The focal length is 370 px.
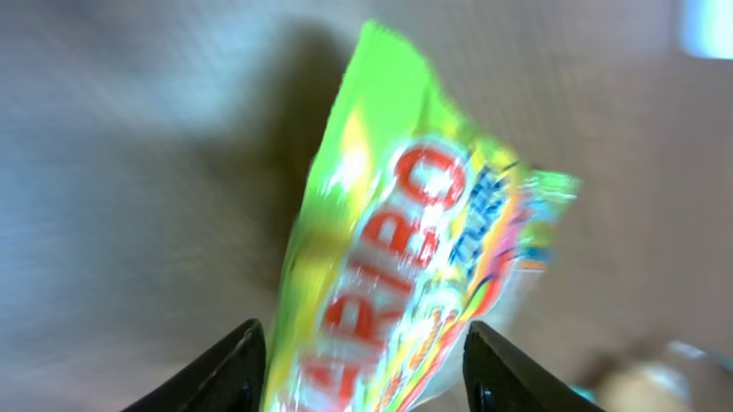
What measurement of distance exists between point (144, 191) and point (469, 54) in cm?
14.7

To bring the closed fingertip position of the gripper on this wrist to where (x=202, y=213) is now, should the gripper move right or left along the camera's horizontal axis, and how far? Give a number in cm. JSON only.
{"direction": "left", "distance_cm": 6.0}

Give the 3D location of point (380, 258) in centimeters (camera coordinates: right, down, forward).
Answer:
(0.5, 1.5, 10.4)

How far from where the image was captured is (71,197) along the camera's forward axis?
11.7 cm

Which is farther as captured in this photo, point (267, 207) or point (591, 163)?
point (591, 163)

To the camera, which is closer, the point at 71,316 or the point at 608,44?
the point at 71,316

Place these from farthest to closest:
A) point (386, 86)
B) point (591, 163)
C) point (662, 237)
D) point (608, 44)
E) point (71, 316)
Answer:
point (662, 237)
point (591, 163)
point (608, 44)
point (71, 316)
point (386, 86)

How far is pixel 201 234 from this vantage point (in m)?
0.141

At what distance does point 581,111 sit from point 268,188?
19.8 cm

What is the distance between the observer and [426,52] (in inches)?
6.30

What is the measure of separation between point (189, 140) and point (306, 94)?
0.045m

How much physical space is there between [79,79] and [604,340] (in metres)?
0.481

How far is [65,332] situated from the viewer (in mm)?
130

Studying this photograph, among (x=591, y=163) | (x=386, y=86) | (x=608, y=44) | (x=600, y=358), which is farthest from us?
(x=600, y=358)

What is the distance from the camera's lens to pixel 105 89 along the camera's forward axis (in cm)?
11.1

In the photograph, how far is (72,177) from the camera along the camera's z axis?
0.377 ft

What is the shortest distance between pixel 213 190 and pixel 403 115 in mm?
78

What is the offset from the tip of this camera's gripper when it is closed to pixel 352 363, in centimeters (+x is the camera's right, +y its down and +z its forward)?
(-0.3, 1.0, 0.9)

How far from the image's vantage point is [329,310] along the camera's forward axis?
10.1cm

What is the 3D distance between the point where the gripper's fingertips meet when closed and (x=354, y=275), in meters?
0.017

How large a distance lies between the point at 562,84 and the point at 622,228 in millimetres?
176

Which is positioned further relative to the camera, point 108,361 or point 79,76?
point 108,361

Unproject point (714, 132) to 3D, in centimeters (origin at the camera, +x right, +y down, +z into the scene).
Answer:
(32.1, -6.6, 33.7)

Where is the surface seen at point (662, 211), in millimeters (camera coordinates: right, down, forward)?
(281, 6, 345)

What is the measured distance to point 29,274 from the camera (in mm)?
118

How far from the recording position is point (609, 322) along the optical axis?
0.382 meters

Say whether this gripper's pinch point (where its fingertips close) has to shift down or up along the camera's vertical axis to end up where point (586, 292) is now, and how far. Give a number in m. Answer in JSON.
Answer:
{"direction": "down", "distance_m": 0.043}
